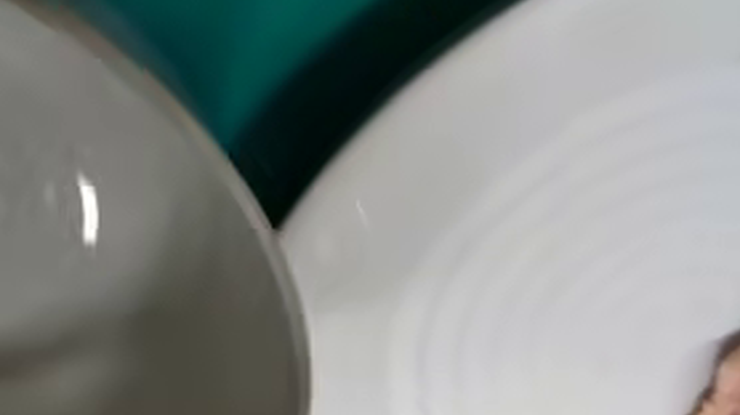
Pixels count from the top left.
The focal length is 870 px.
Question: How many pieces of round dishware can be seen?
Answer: Two pieces.

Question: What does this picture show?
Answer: It shows a close-up of a glossy grey dish next to a white plate with faint circular ridges, on a green surface.

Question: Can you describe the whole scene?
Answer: A shiny grey dish on the left meets a white, ridged plate on the right, with both cut off by the edges of the photo. Behind them is a teal-green surface with a dark shadow beside the plate. A small pinkish-brown item is partly visible in the bottom right corner.

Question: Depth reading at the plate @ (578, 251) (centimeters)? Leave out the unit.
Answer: 16.6

